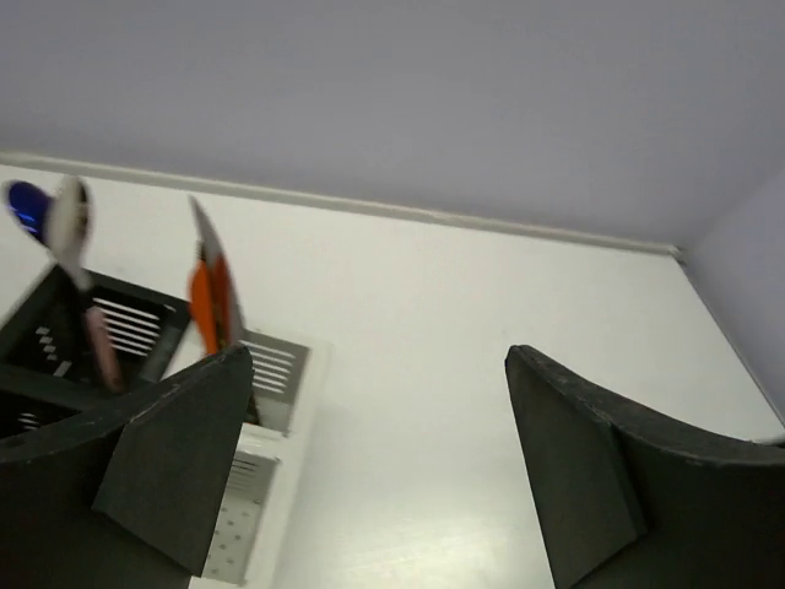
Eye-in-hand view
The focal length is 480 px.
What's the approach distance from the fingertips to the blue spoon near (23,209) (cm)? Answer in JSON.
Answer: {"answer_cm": 15.9}
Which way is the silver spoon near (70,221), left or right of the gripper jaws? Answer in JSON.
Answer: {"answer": "left"}
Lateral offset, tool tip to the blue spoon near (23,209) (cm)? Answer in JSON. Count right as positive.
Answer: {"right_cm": -23.5}
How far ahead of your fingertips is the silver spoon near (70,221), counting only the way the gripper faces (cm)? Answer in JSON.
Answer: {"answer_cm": 15.6}
